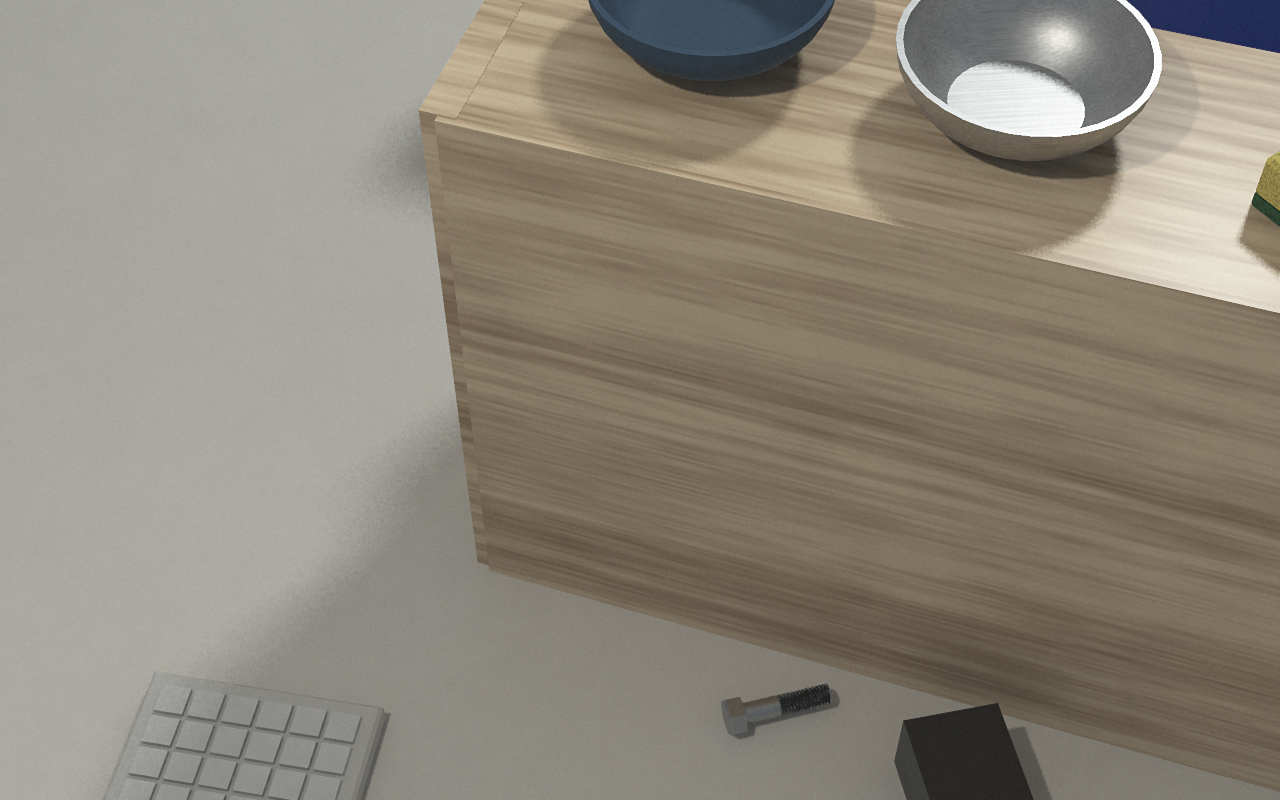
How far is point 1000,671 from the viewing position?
3.141 feet

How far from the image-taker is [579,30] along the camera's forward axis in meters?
0.81

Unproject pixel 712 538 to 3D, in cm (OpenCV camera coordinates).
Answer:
(3.8, 7.3, 95.0)

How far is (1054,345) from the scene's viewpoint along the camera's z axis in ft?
2.49

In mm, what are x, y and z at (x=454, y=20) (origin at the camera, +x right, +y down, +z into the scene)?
(-140, -286, 1359)

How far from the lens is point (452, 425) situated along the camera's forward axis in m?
1.12

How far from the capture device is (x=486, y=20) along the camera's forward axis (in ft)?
2.68

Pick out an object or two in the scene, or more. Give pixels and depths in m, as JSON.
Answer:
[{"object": "bolt", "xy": [771, 707], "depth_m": 0.975}]

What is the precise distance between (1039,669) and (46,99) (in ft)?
2.67

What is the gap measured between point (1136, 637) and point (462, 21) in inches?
28.39

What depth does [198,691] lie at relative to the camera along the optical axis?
3.214 ft

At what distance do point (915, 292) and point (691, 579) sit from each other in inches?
11.04

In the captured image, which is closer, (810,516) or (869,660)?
(810,516)

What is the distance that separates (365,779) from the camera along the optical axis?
0.96m

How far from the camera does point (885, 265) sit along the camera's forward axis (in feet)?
2.48

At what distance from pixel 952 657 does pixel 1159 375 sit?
261 millimetres

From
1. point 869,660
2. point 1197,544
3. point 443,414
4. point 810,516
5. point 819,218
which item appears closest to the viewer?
point 819,218

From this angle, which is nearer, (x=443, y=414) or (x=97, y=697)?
(x=97, y=697)
